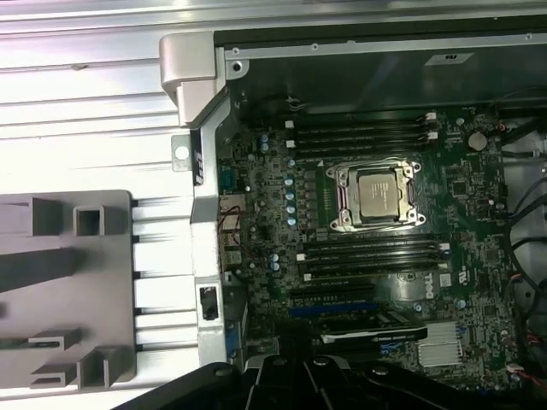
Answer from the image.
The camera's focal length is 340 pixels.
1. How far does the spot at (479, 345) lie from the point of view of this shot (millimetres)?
357 millimetres
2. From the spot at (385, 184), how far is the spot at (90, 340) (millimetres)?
357 millimetres
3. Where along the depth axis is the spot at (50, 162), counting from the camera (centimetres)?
37.4 centimetres
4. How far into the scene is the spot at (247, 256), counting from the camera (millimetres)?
354 millimetres
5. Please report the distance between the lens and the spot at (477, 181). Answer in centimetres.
36.4 centimetres
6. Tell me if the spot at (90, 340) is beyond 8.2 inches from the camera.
yes
